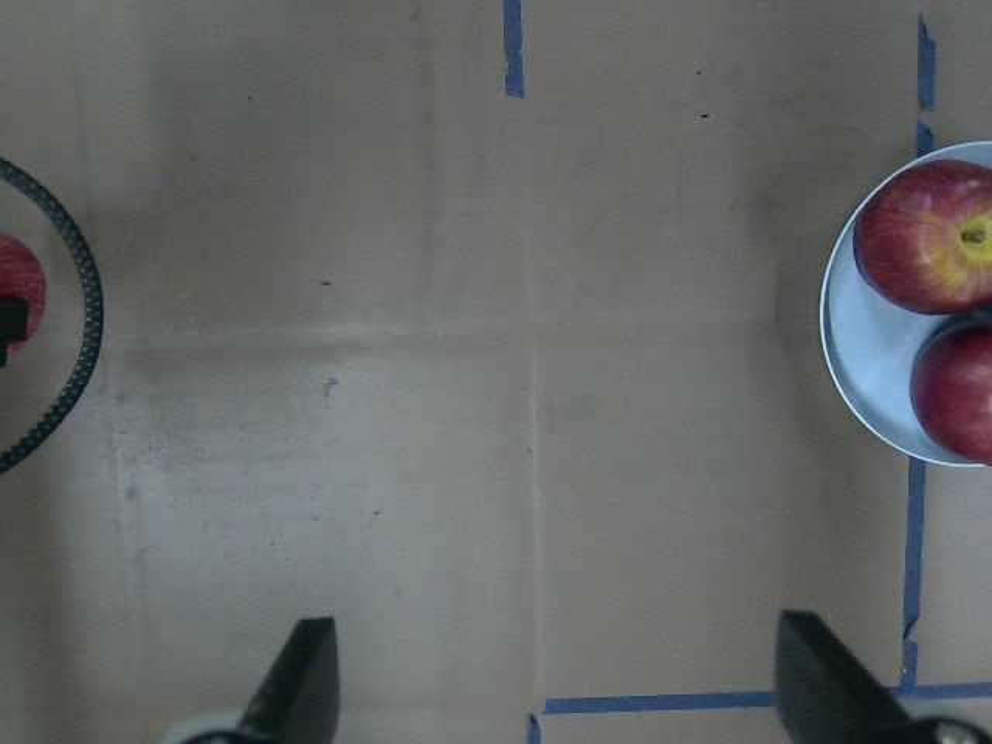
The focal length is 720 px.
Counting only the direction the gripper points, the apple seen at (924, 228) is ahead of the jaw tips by 0.203 m.
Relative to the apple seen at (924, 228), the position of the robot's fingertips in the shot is lower.
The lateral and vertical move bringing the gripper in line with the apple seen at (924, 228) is 0.197 m to the right and 0.111 m up.
